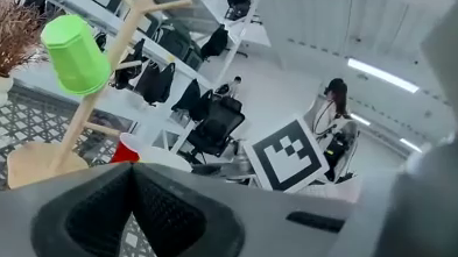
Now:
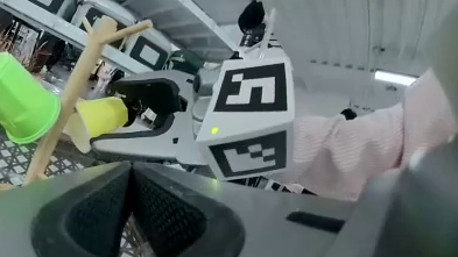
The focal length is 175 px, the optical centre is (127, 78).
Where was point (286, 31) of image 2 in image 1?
[269, 10]
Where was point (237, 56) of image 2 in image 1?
[222, 29]
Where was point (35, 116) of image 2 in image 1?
[96, 70]
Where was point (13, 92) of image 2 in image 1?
[86, 49]
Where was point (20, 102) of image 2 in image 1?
[89, 58]
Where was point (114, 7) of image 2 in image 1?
out of view
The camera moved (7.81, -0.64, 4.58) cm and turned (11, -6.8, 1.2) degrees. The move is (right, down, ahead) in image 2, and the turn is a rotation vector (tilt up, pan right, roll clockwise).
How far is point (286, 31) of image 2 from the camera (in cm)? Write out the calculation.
Same point in image 1: (269, 10)
Lens distortion: too large to triangulate
Depth by eye: about 217.7 cm
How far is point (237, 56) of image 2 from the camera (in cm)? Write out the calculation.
Same point in image 1: (222, 29)
Lens distortion: too large to triangulate
Depth by eye: about 97.7 cm
